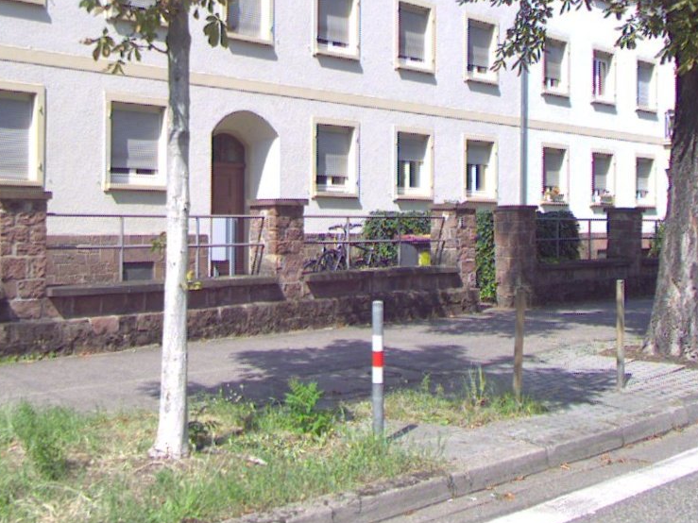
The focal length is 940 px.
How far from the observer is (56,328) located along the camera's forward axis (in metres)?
9.10

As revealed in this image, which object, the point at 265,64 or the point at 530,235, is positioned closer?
the point at 530,235

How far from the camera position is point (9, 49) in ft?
48.9

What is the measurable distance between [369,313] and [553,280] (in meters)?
4.47

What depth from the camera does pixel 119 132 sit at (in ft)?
54.9

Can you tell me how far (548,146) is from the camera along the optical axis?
2736 cm

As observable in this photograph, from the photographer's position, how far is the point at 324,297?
11879mm

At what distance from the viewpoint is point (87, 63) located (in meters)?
16.0

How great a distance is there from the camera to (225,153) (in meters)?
19.4

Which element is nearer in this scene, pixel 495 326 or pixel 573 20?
pixel 495 326

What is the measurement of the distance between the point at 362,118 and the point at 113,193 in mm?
6884

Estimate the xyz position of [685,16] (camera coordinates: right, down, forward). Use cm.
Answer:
(308, -219, 905)

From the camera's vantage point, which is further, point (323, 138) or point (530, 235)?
point (323, 138)

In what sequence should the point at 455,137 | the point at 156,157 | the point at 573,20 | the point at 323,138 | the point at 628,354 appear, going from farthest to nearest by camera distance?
the point at 573,20, the point at 455,137, the point at 323,138, the point at 156,157, the point at 628,354

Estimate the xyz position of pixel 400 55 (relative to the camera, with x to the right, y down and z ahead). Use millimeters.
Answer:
(1206, -4756, 22507)

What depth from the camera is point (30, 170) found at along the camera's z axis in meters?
15.4

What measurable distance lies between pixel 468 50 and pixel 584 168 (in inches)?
251

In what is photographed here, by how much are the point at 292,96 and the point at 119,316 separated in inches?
427

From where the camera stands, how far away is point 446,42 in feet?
77.1

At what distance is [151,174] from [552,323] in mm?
8289

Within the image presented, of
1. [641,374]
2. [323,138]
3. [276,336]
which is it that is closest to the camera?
[641,374]

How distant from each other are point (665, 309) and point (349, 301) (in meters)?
3.97

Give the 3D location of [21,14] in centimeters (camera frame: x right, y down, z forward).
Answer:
(-547, -398, 1500)
